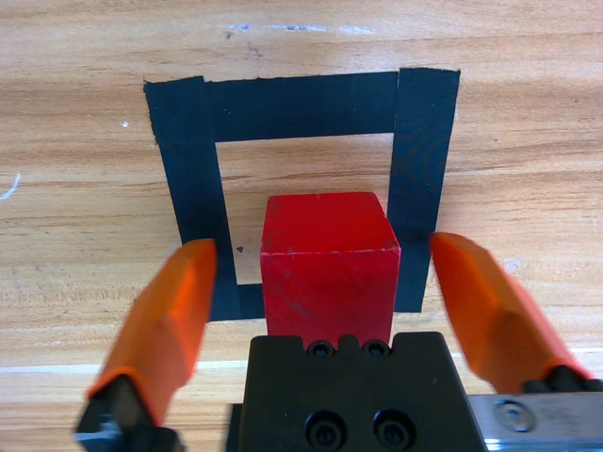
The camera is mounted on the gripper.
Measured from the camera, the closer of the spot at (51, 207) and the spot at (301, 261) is the spot at (301, 261).
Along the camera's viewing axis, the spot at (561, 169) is 13.5 cm out.
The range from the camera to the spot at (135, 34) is 11.3 cm.
